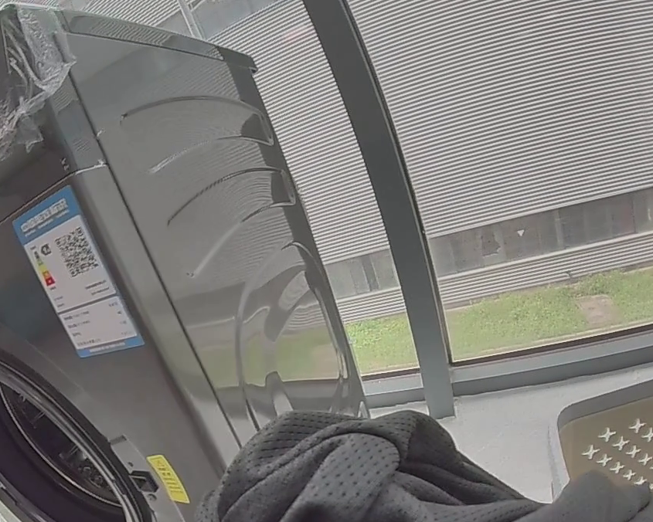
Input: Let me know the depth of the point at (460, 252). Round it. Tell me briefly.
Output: The depth at the point at (460, 252) is 100 centimetres.
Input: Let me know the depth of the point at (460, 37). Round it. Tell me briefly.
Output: The depth at the point at (460, 37) is 85 centimetres.
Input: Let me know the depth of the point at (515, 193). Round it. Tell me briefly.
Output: The depth at the point at (515, 193) is 93 centimetres.
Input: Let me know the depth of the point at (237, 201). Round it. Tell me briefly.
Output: The depth at the point at (237, 201) is 40 centimetres.
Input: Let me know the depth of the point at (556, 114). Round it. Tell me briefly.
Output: The depth at the point at (556, 114) is 86 centimetres.
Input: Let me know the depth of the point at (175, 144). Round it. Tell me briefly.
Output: The depth at the point at (175, 144) is 32 centimetres.
